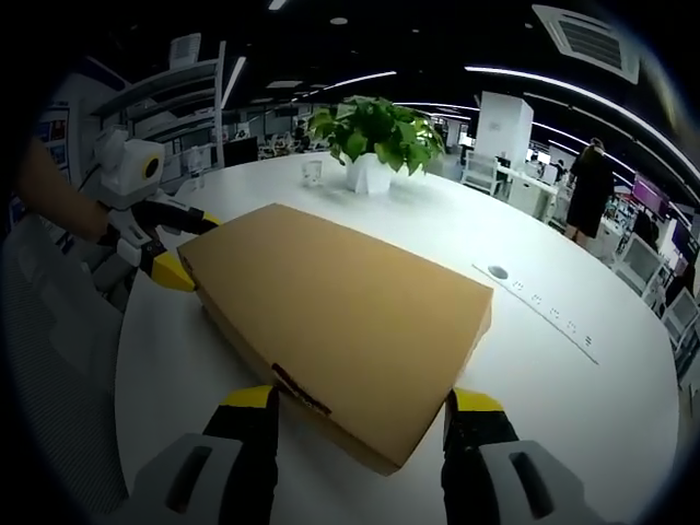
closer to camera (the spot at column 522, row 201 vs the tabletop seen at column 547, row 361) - The tabletop seen at column 547, row 361
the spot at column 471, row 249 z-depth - 42.2 centimetres
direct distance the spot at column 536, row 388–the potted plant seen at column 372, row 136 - 61.5 centimetres
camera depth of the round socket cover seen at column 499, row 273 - 35.8 centimetres
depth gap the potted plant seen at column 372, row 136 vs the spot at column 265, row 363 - 39.8 centimetres
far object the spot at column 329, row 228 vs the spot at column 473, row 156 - The spot at column 473, row 156
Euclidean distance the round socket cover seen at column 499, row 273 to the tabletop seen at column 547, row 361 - 18.8 centimetres
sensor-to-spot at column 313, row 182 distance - 70.3 centimetres
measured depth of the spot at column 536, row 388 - 18.2 centimetres
